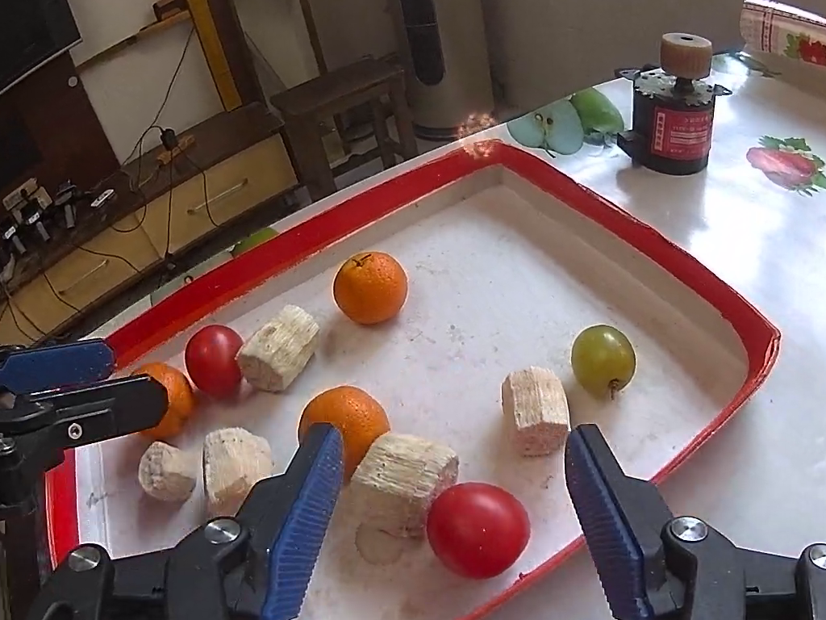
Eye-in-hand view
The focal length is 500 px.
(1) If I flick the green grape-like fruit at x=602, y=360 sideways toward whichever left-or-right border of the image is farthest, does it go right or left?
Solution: Left
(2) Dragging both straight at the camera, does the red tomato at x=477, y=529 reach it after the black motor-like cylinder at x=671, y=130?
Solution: No
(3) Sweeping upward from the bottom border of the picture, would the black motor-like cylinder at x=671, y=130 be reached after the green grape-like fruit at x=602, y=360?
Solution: Yes
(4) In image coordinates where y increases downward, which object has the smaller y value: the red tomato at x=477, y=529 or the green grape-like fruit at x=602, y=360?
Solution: The green grape-like fruit
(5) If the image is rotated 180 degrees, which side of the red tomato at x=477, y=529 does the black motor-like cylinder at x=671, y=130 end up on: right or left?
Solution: Left
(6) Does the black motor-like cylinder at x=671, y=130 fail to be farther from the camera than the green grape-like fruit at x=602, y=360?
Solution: No
